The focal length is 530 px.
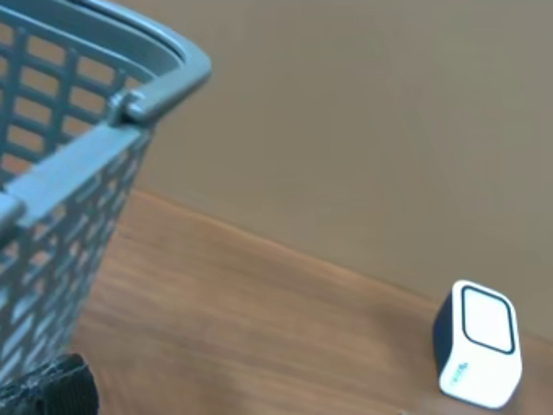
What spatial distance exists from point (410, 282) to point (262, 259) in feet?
0.721

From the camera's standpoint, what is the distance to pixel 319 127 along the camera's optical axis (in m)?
0.672

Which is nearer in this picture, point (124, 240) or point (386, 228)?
point (124, 240)

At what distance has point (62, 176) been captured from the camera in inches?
7.95

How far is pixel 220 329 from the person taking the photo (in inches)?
22.36

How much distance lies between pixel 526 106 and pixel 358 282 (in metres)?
0.323

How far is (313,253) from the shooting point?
75.3 cm

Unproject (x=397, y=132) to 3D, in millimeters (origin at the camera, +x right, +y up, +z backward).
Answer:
(155, 96, -658)

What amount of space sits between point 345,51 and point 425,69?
3.90 inches

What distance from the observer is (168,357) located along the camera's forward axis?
0.515 m

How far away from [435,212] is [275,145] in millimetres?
232

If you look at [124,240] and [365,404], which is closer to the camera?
[365,404]

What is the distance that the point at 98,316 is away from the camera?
533mm

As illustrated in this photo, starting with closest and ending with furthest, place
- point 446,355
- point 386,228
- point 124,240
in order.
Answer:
1. point 446,355
2. point 124,240
3. point 386,228

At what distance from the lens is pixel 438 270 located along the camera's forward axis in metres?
0.736

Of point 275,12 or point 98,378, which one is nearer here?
point 98,378

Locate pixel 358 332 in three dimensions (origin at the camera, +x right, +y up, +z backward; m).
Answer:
(0.100, -0.151, -0.632)

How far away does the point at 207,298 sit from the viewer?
60.2 centimetres

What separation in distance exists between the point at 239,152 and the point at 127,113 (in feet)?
1.495

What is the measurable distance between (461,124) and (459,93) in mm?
40

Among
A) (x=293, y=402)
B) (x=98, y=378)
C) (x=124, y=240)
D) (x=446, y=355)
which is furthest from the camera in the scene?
(x=124, y=240)

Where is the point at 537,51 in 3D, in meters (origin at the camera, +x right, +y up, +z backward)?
(0.311, 0.188, -0.585)

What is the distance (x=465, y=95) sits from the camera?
0.623 meters
